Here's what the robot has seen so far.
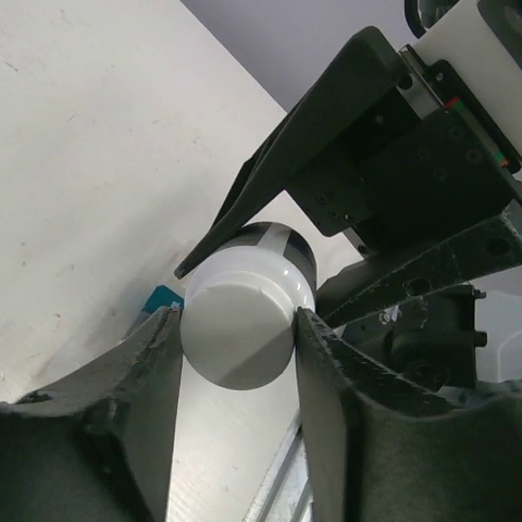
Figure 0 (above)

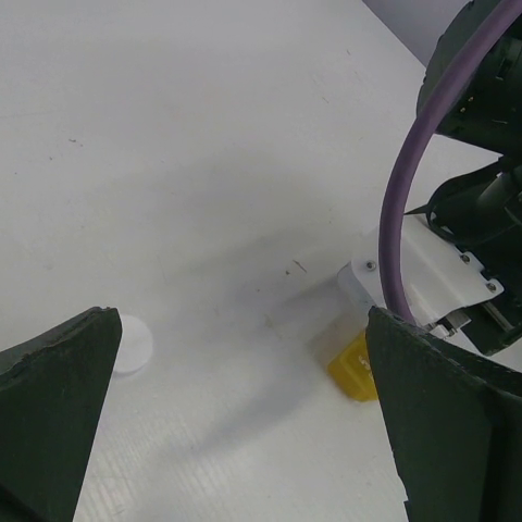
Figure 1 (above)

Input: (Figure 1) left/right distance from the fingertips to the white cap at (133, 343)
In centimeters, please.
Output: Best guess: 7.1 cm to the left.
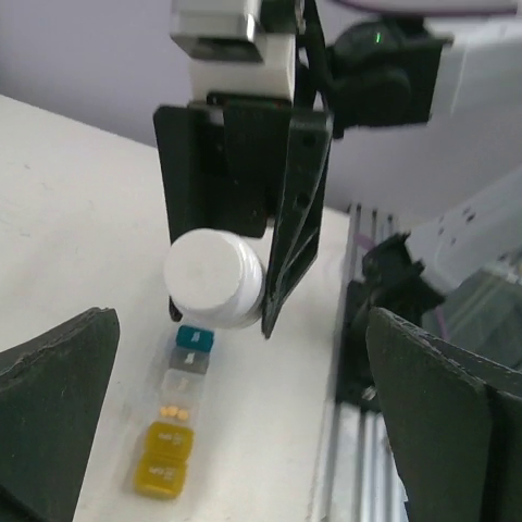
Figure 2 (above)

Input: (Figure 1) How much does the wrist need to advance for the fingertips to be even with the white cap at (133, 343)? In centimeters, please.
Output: I'd say 5.8 cm.
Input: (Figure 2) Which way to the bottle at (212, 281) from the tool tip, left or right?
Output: From what I can see, left.
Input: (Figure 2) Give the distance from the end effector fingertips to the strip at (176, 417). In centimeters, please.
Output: I estimate 30.1 cm.
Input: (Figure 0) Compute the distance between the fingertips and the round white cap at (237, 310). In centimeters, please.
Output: I'd put it at 1.4 cm.
